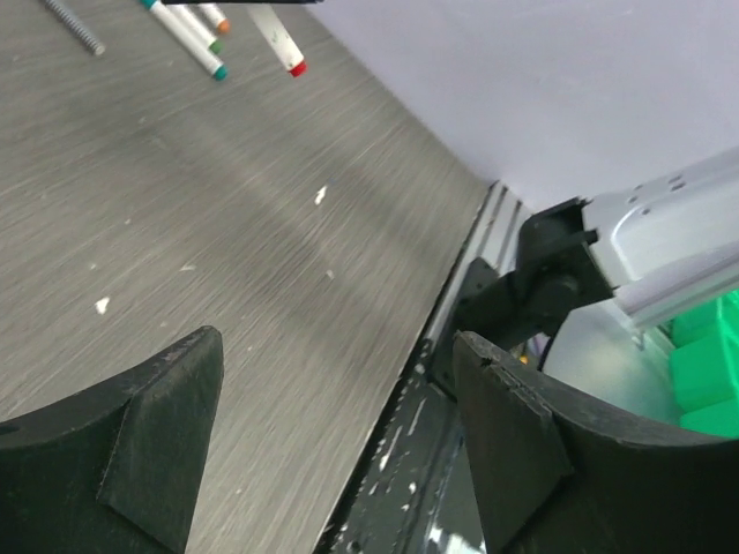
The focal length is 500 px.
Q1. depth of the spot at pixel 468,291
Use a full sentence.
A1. The z-distance from the camera to the spot at pixel 468,291 is 520 millimeters.

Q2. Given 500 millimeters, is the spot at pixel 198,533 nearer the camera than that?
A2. Yes

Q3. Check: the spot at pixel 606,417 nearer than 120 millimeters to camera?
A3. Yes

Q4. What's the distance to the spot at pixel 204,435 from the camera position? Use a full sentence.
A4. The distance between the lens and the spot at pixel 204,435 is 128 millimeters.

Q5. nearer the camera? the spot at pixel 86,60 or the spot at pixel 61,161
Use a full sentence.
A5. When the spot at pixel 86,60 and the spot at pixel 61,161 are compared by distance to the camera, the closer is the spot at pixel 61,161.

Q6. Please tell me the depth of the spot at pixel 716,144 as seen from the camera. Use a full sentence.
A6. The z-distance from the camera to the spot at pixel 716,144 is 611 millimeters.

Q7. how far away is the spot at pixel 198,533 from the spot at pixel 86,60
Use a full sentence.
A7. A straight line from the spot at pixel 86,60 to the spot at pixel 198,533 would be 357 millimeters long.

